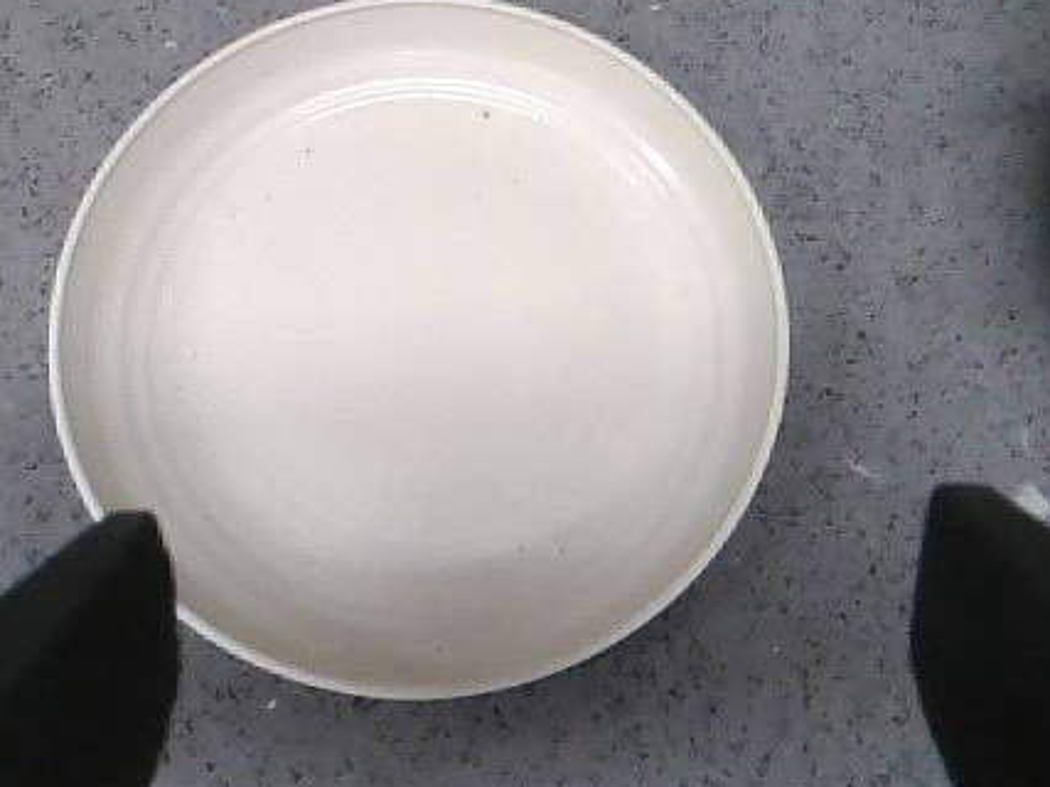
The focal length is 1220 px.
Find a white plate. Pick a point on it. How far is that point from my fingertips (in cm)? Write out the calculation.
Where the fingertips would meet: at (546, 578), depth ≈ 12.0 cm
White plate: at (419, 318), depth ≈ 35.1 cm
Ahead = object depth − fingertip depth = 35.1 − 12.0 = 23.1 cm
Right of the fingertips ≈ -3.6 cm
Down from the fingertips ≈ -1.7 cm
Total distance = √(ahead² + right² + down²) = √(23.1² + (-3.6)² + (-1.7)²) = 23.4 cm
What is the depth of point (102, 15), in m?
0.385
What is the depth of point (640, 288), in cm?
35.7
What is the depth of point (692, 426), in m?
0.339
